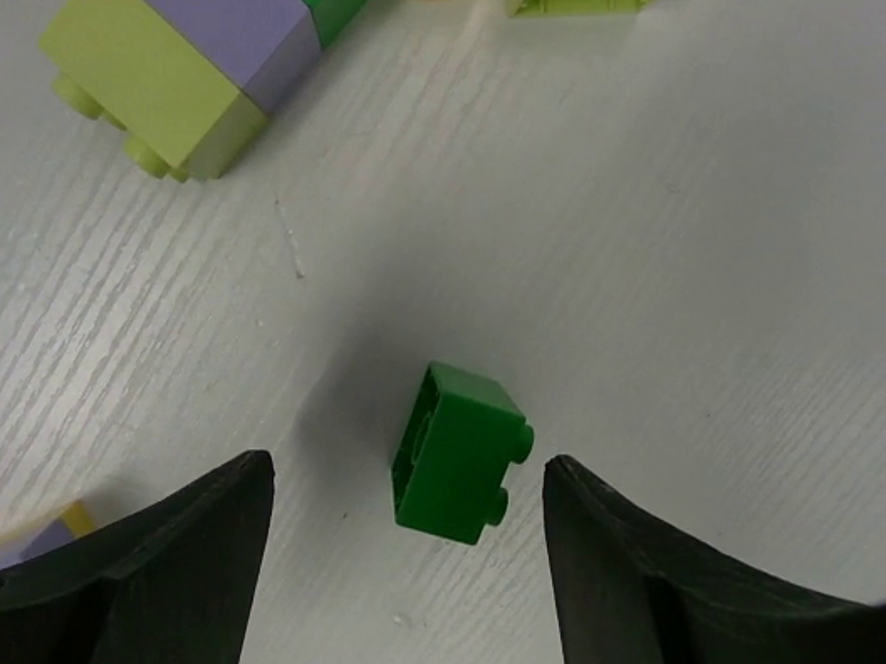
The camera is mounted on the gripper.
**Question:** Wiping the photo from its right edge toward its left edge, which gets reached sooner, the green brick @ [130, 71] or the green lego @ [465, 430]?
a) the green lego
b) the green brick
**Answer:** a) the green lego

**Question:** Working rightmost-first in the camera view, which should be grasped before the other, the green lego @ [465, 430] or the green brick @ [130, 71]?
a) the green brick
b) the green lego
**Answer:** b) the green lego

